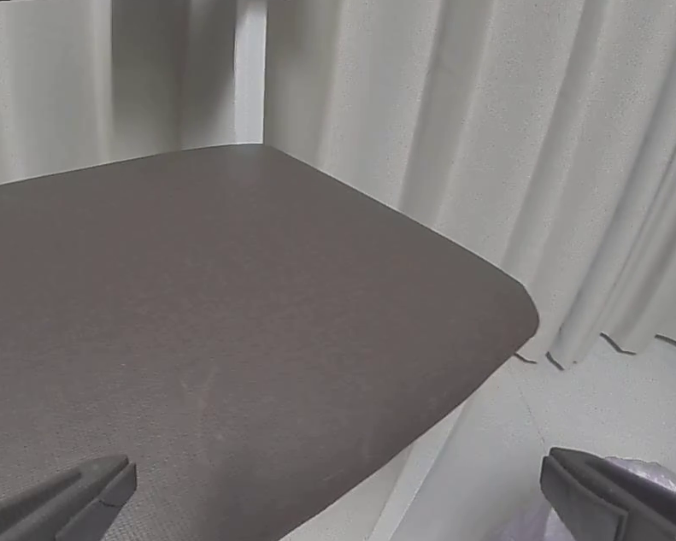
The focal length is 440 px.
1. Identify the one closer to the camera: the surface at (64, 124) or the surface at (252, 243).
The surface at (252, 243)
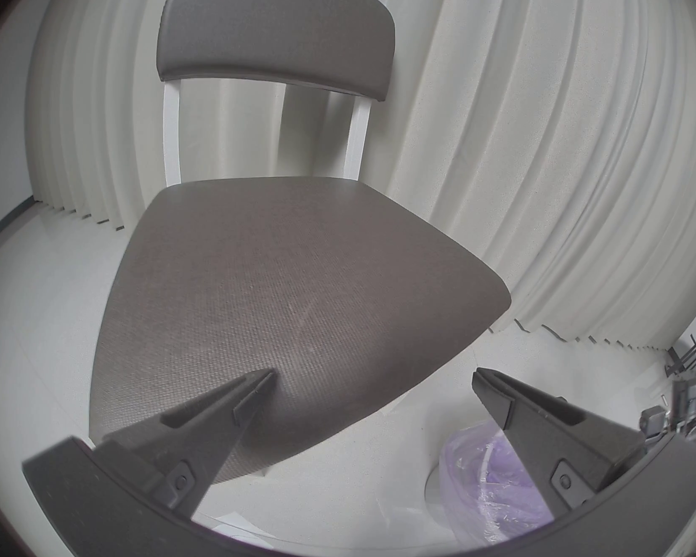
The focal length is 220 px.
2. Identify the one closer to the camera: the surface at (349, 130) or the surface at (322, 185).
The surface at (322, 185)
